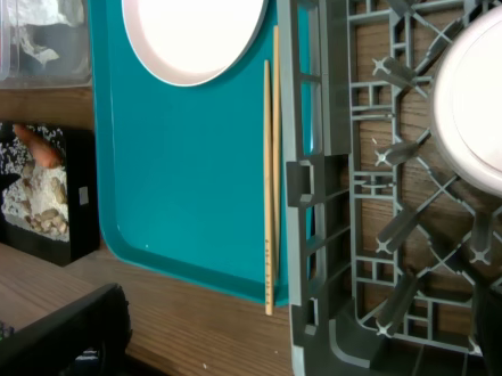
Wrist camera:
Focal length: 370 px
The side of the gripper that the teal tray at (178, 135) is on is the left.
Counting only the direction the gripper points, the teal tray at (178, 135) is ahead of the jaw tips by 31.5cm.
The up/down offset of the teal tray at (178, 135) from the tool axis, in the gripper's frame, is 6.4cm down.
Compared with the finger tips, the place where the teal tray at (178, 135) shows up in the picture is higher.
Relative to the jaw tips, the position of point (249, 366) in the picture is lower.
